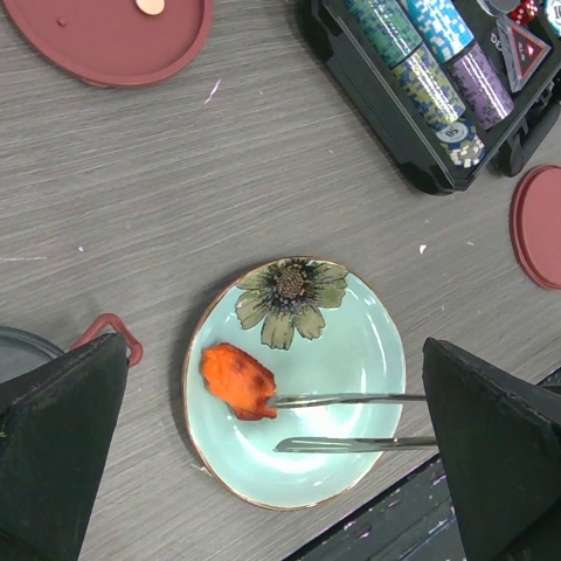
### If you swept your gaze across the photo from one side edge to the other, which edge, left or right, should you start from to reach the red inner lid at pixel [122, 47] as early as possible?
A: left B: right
A: left

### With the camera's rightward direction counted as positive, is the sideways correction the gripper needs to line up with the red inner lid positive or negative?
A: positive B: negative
B: negative

